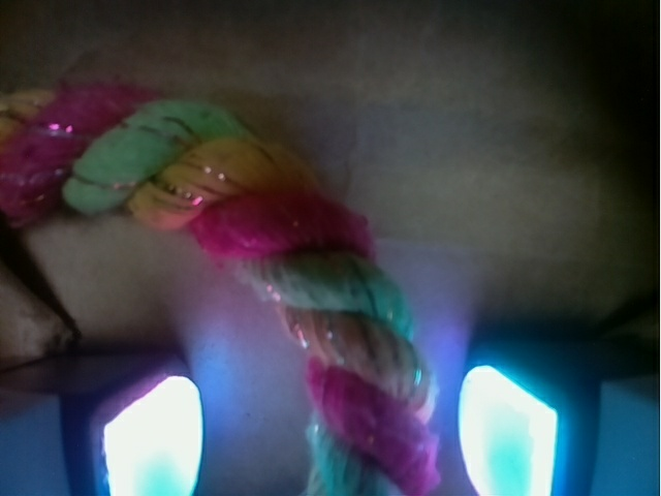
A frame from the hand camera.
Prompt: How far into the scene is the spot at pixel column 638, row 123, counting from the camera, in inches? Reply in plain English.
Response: The camera sees the spot at pixel column 638, row 123 at a depth of 1.9 inches.

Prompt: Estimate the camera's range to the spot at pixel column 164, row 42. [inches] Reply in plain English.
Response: The spot at pixel column 164, row 42 lies at roughly 1.8 inches from the camera.

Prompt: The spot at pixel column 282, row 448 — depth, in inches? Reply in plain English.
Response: Seen from the camera, the spot at pixel column 282, row 448 lies at a depth of 2.3 inches.

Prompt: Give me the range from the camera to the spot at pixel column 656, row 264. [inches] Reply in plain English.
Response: The distance from the camera to the spot at pixel column 656, row 264 is 2.2 inches.

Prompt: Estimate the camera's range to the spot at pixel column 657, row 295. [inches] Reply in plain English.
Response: From the viewpoint of this photo, the spot at pixel column 657, row 295 is 2.2 inches away.

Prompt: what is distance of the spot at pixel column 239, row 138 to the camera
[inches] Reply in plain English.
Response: The camera sees the spot at pixel column 239, row 138 at a depth of 1.9 inches.

